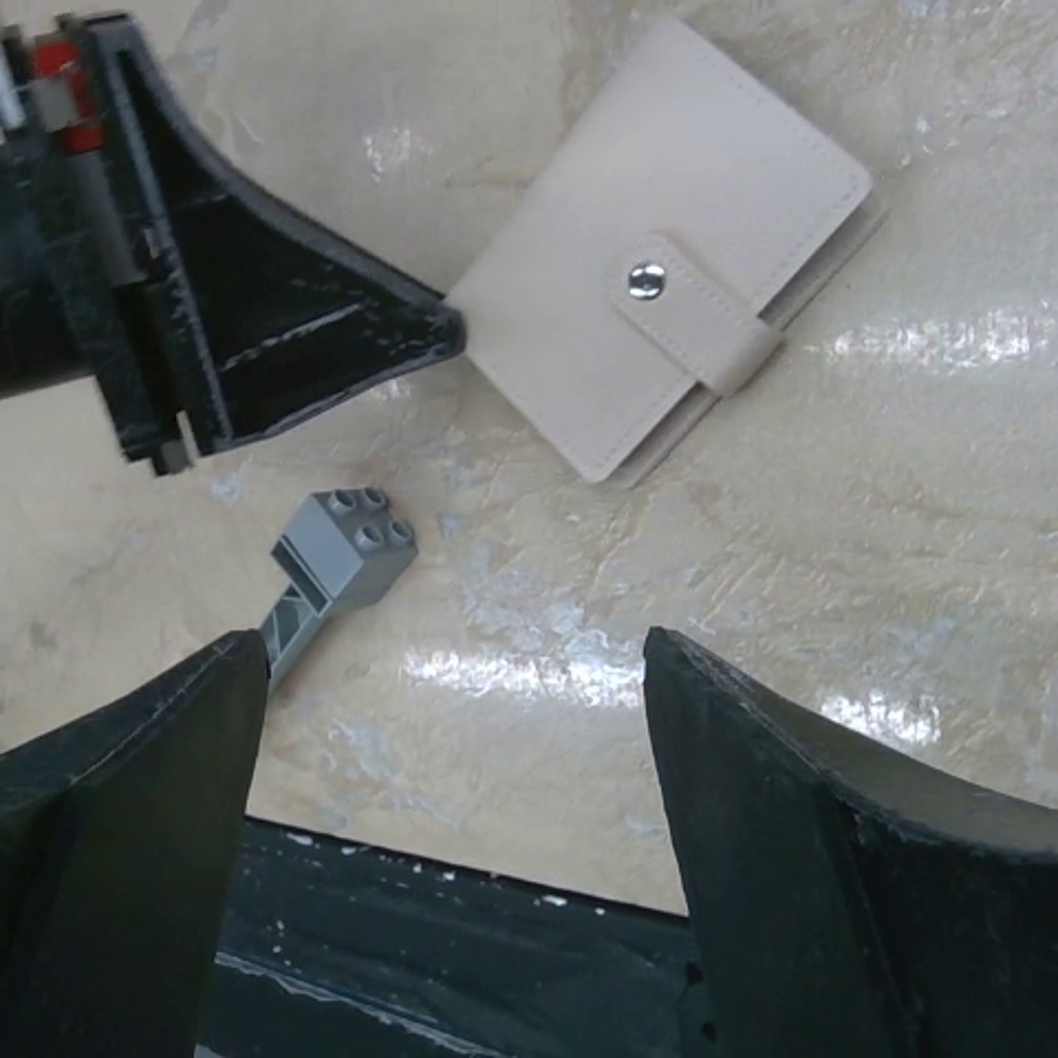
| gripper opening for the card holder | 4.0 inches |
